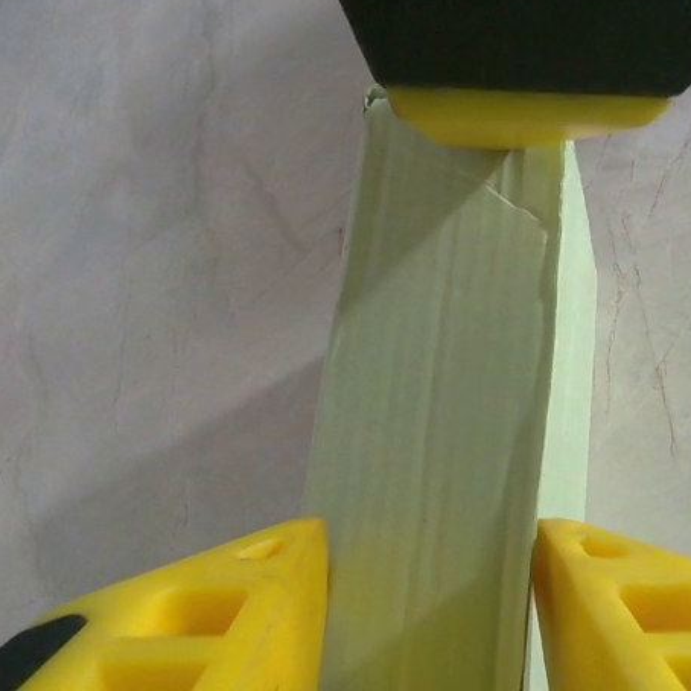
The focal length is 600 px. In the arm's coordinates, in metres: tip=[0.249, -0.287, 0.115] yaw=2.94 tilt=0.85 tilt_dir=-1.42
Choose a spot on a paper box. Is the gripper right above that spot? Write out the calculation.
Paper box: pixel (436, 387)
Spot straight below the gripper: (431, 554)
Offset right in the image ≈ 0.003 m
Offset up in the image ≈ 0.025 m
Image right, in the arm's axes = (cos(yaw), sin(yaw)) = (cos(2.94), sin(2.94)) = (-0.980, 0.200)
Image up, in the arm's axes = (-sin(yaw), cos(yaw)) = (-0.200, -0.980)
Move = offset right × image right + offset up × image up = 0.003 × (-0.980, 0.200) + 0.025 × (-0.200, -0.980) = (-0.008, -0.024) m
Goal = tip + move = (0.249, -0.287) + (-0.008, -0.024) = (0.241, -0.311) m
Distance to move = √((-0.008)² + (-0.024)²) = 0.025 m
Lined up (within 0.02 m)? 0.025 ≥ 0.02, so no
